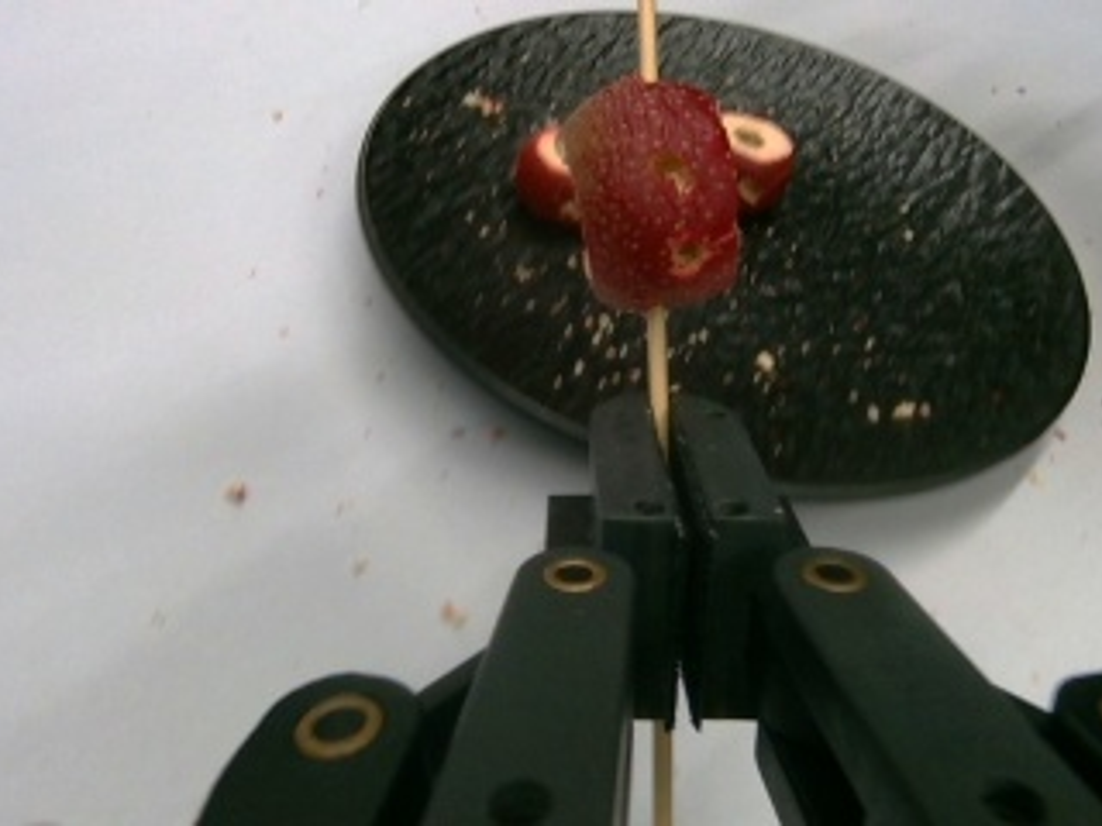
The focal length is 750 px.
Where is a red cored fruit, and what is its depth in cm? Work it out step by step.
Location: (645, 146)
Opposite edges: (634, 76), (677, 306)
Apparent size = √((677 - 634)² + (306 - 76)²) = 234 px
Actual size ≈ 2.5 cm
Depth = focal length · actual size / apparent size = 750 · 2.5 / 234 = 8.0 cm
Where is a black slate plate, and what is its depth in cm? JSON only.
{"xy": [890, 345], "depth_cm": 20.3}
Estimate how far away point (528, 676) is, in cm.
5.8
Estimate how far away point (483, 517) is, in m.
0.167
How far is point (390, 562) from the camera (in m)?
0.157
